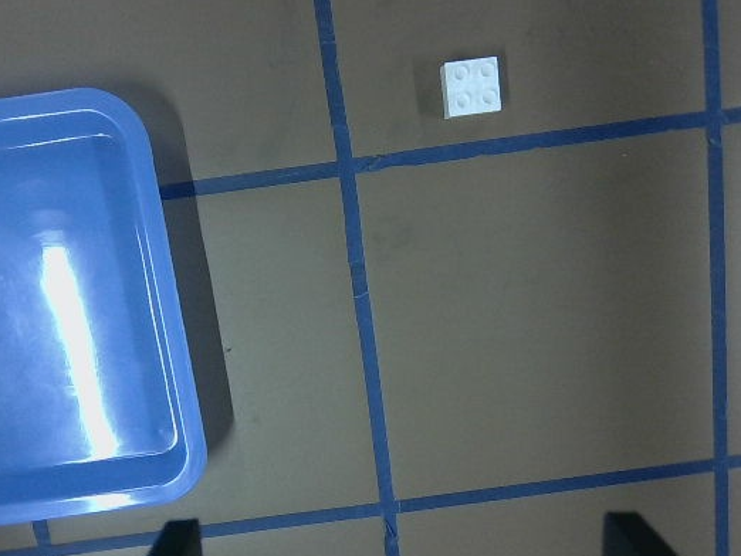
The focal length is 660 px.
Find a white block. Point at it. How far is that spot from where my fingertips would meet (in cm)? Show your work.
Where the fingertips would meet: pixel (397, 531), depth ≈ 16.0 cm
White block: pixel (470, 87), depth ≈ 39.5 cm
Forward = object depth − fingertip depth = 39.5 − 16.0 = 23.5 cm
Right of the fingertips ≈ 6.1 cm
Down from the fingertips ≈ -18.1 cm
Distance = √(forward² + right² + down²) = √(23.5² + 6.1² + (-18.1)²) = 30.3 cm
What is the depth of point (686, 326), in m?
0.45
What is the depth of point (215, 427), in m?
0.45
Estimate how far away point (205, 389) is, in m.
0.45
